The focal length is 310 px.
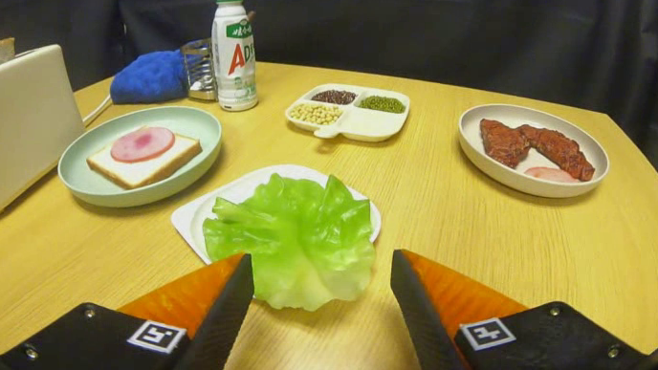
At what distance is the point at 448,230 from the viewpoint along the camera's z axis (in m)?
0.24

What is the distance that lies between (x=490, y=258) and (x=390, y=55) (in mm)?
587

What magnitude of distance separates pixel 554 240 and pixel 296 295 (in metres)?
0.22

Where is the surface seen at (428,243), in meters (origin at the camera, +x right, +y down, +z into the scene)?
(0.077, 0.055, 0.234)

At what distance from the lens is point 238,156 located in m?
0.34

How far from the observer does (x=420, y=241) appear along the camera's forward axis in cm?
23.6

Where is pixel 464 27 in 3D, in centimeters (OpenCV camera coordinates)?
(29.0, -36.7, 53.3)

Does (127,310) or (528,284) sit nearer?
(127,310)

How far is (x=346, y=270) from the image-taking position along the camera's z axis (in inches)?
6.40

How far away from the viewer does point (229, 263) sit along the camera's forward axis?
0.14m

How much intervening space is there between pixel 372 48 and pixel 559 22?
0.44 metres

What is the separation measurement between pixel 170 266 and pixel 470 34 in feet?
2.23

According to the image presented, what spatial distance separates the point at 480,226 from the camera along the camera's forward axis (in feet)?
0.80

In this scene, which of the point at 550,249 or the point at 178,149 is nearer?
the point at 550,249

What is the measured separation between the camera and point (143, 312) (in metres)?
0.09

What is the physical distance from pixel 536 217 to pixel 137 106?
2.019 ft

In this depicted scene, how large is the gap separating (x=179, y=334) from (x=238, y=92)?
41.5cm

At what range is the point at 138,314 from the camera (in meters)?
0.09

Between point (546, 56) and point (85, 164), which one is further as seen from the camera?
point (546, 56)

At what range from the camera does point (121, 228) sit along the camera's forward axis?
0.770ft

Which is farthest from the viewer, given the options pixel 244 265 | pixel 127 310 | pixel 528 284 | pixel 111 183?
pixel 111 183

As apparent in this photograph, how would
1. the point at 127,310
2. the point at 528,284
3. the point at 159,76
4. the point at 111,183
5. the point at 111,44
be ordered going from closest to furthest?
1. the point at 127,310
2. the point at 528,284
3. the point at 111,183
4. the point at 159,76
5. the point at 111,44

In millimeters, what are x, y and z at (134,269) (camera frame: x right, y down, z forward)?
(-147, 82, 200)
